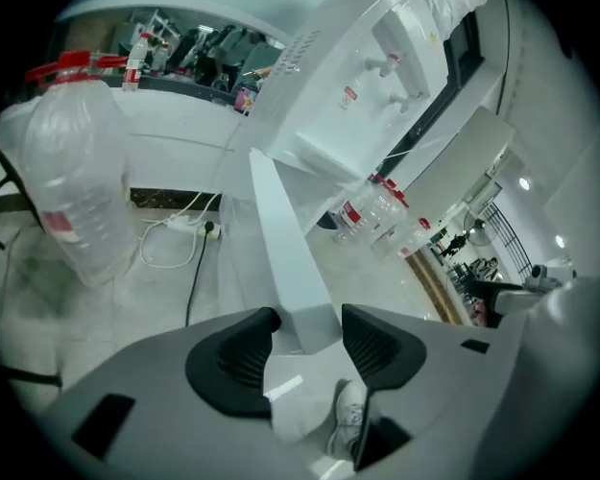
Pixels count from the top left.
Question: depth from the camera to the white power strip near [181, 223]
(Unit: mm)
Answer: It's roughly 467 millimetres from the lens.

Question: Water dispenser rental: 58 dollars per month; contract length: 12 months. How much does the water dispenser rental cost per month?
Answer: The rental costs 58 dollars per month.

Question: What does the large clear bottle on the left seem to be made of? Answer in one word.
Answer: Plastic

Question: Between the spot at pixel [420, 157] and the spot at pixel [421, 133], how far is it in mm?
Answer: Estimated: 267 millimetres.

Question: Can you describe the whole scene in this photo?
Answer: A gripper with black fingertips is in front of a white water dispenser in a bright indoor room. Large clear plastic bottles stand on the floor, and a cluttered table is at the upper left. Cables lie on the pale floor, and a fan can be seen in the background on the right.

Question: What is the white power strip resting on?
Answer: The white power strip is resting on the floor.

